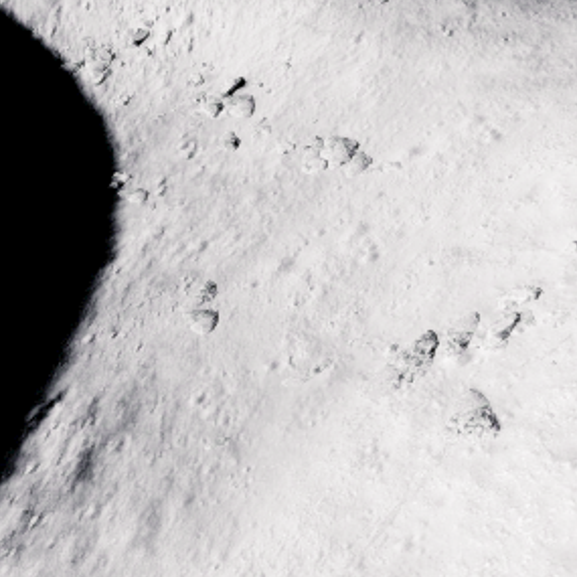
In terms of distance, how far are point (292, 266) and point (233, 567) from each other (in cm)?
1326

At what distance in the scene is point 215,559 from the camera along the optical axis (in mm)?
14364

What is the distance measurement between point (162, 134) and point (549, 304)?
27839 mm

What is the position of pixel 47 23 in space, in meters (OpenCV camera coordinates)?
(-15.94, -18.14, 45.29)

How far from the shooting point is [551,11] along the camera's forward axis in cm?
3591

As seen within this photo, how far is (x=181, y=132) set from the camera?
124 ft

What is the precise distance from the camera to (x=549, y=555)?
9.68m

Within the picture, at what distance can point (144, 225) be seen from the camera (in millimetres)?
32111

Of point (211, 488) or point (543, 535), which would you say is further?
point (211, 488)

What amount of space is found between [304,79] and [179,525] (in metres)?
27.8

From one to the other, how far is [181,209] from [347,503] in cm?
2127

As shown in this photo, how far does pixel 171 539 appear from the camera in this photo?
15.7m

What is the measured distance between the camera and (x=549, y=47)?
3126cm

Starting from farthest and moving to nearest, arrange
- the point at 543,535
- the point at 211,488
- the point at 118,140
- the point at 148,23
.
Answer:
1. the point at 148,23
2. the point at 118,140
3. the point at 211,488
4. the point at 543,535

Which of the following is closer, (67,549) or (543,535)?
(543,535)

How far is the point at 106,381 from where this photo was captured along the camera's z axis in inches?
905

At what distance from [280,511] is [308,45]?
31405 mm

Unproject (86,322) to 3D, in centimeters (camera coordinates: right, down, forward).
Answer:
(-734, 105, 2654)

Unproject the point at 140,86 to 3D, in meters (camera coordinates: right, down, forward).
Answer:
(-9.03, -12.89, 41.54)

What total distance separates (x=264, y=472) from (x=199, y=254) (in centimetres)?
1416

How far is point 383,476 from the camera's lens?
45.9 feet

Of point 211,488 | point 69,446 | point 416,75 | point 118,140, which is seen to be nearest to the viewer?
point 211,488

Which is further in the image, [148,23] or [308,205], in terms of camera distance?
[148,23]
